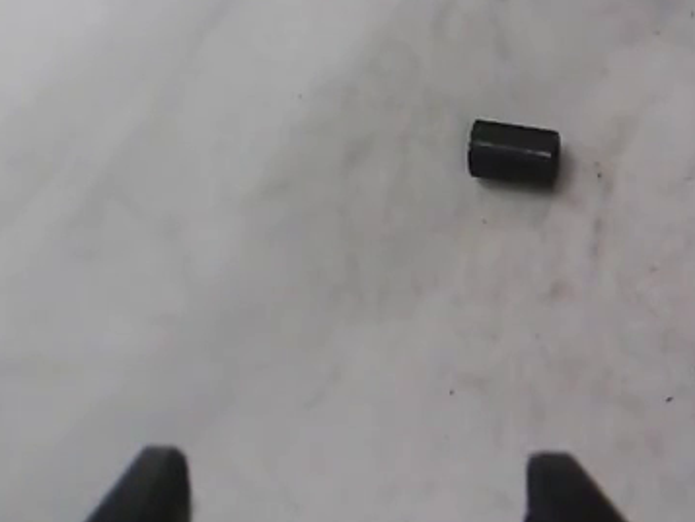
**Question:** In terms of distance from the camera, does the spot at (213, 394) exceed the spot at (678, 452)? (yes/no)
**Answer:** Yes.

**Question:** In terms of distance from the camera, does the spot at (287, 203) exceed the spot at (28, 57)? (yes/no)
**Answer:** No.

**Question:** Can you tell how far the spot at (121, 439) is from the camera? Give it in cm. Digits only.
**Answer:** 36.8

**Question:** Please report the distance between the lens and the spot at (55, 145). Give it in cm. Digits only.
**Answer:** 41.5

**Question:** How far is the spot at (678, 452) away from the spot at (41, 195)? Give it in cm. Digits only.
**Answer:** 27.3

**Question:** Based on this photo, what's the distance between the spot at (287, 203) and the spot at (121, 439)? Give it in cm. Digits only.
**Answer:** 10.8

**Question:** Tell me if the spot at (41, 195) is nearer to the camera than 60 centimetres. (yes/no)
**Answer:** Yes.

